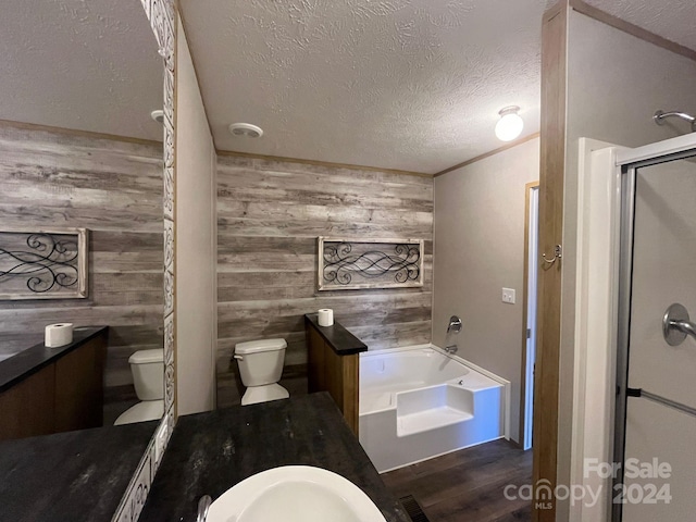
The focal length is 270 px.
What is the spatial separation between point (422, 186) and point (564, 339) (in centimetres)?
229

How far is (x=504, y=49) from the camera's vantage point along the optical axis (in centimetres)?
121

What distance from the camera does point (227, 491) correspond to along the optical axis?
733 mm

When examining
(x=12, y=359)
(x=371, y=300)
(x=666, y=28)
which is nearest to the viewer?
(x=12, y=359)

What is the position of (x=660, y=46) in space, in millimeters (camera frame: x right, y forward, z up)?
(1385, 1204, 951)

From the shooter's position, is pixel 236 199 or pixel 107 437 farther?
pixel 236 199

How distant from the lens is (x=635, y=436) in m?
1.14

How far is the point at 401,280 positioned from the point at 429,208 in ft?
2.88

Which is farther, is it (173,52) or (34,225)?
(173,52)

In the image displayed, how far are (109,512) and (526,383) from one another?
2.48 m

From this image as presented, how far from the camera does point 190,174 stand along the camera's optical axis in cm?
123

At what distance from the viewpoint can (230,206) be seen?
7.82ft

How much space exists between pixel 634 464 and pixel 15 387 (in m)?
1.98

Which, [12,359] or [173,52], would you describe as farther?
[173,52]

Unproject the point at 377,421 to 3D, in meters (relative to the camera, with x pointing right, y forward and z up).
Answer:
(0.21, 1.92, -1.13)

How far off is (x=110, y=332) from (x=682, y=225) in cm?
203

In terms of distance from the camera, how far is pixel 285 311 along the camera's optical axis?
2561 mm

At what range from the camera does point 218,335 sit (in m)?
2.39

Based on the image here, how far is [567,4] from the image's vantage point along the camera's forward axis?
39.5 inches

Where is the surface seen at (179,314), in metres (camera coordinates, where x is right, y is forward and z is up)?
(-0.65, 1.05, -0.21)

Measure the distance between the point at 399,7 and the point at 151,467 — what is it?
171 cm

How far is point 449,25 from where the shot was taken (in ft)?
3.56

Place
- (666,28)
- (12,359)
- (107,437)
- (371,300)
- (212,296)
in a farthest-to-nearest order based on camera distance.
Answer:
1. (371,300)
2. (212,296)
3. (666,28)
4. (107,437)
5. (12,359)
